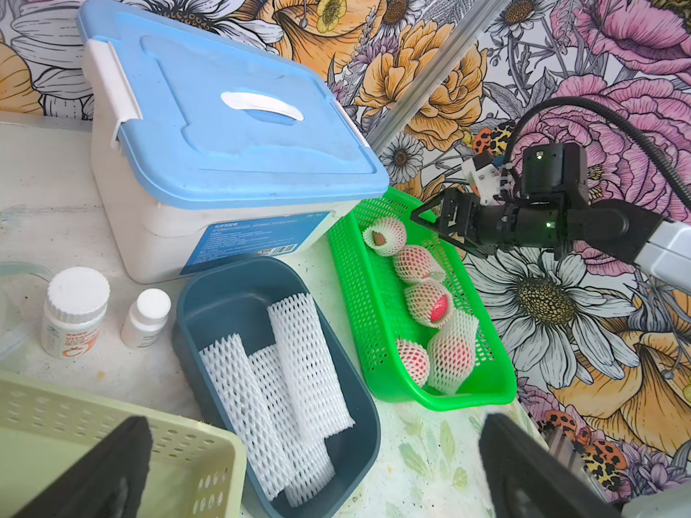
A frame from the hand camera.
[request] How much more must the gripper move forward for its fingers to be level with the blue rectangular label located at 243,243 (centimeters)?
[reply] 30.3
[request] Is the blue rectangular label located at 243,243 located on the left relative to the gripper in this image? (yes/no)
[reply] yes
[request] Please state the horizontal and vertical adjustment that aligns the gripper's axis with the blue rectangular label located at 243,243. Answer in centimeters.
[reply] 9.1 to the left / 9.7 down
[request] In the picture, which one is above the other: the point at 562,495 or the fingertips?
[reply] the fingertips
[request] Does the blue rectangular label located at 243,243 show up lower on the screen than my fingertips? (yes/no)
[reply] no
